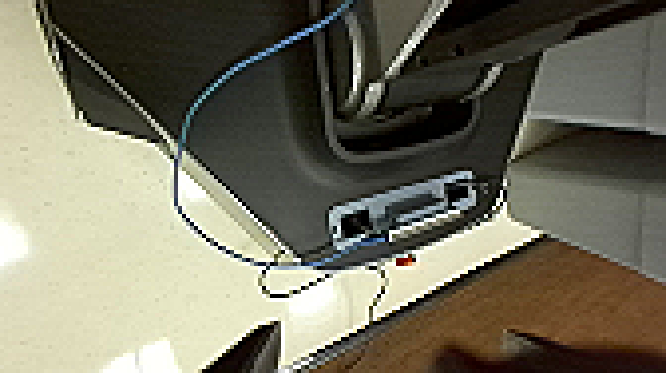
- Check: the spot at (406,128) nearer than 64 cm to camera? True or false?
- true
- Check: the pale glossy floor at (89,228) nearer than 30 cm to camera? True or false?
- false
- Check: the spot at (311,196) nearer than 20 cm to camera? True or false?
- false
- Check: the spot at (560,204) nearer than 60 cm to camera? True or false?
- false
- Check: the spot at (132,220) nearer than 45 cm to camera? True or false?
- false
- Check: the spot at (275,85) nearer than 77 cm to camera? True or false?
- true
